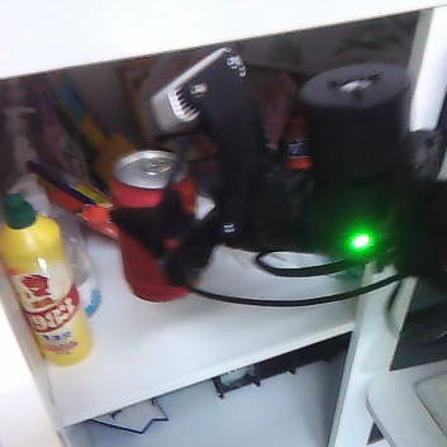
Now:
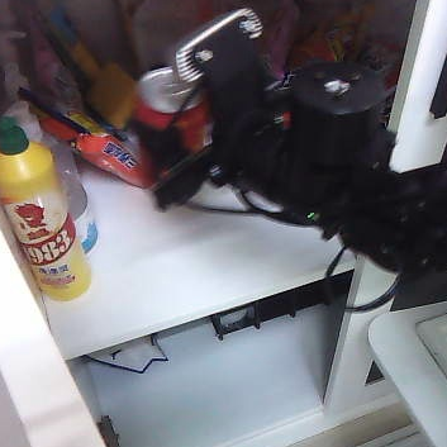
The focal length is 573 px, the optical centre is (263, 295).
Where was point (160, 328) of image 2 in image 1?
[162, 391]
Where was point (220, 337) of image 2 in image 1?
[221, 395]
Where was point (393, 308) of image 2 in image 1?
[392, 367]
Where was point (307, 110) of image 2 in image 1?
moved
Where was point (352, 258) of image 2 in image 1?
[352, 319]
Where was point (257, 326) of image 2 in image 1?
[258, 383]
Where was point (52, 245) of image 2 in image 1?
[56, 312]
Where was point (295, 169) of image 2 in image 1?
moved
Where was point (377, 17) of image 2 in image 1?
hidden
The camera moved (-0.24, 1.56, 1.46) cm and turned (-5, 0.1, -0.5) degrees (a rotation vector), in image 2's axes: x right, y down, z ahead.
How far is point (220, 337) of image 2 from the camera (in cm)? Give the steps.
In image 1: (221, 395)
Lens distortion: small
Corrected for the turn = (221, 395) rotated by (5, -0.1, 0.5) degrees = (220, 344)
Disparity in y = 344 - 337 = 7 px, too small to triangulate
Estimated depth ≈ 115.4 cm
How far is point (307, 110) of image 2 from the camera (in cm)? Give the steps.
In image 1: it moved, so can't triangulate
Estimated depth ≈ 36.5 cm
